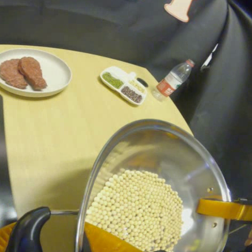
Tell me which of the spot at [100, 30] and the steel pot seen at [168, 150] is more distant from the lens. The spot at [100, 30], it's more distant.
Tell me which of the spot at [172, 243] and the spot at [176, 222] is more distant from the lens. The spot at [176, 222], it's more distant.
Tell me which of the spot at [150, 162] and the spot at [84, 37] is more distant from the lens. The spot at [84, 37], it's more distant.
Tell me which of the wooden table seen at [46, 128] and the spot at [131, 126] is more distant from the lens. The wooden table seen at [46, 128], it's more distant.
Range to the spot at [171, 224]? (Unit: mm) 222 millimetres or so.
